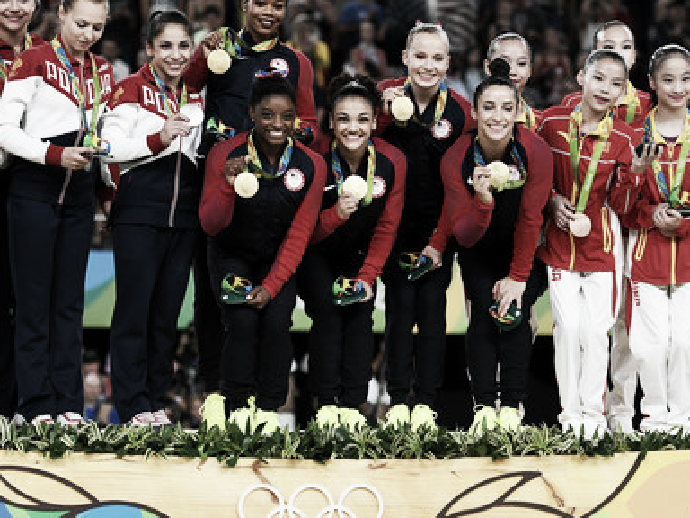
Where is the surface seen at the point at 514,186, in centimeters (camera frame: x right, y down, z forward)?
(78, -33, 1318)

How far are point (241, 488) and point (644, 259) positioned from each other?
10.3ft

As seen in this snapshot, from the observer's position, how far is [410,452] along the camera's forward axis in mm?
12100

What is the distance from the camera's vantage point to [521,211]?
43.5ft

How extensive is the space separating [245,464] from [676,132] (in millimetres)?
3422

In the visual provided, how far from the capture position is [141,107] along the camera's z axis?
43.7 ft

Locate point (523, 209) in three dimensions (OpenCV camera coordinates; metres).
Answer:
(0.82, -0.23, 13.24)

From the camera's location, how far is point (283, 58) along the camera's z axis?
13.5 meters

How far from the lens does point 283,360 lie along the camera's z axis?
13088 mm

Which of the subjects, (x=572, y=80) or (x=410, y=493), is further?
(x=572, y=80)

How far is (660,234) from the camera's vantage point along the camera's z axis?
1413 cm

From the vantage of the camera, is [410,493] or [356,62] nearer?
[410,493]

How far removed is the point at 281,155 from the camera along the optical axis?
12978mm

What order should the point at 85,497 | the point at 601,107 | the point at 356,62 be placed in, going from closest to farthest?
the point at 85,497
the point at 601,107
the point at 356,62

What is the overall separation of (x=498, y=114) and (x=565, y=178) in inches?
38.5

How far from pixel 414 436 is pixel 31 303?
193 centimetres

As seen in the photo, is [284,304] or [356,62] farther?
[356,62]

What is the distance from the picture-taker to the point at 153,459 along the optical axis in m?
11.8

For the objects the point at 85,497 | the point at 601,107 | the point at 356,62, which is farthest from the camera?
the point at 356,62

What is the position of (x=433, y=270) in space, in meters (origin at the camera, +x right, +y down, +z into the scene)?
(0.42, 0.06, 13.60)

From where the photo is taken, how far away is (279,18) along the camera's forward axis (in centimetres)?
1363

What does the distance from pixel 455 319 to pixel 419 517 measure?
369 inches

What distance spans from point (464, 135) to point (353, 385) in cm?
127
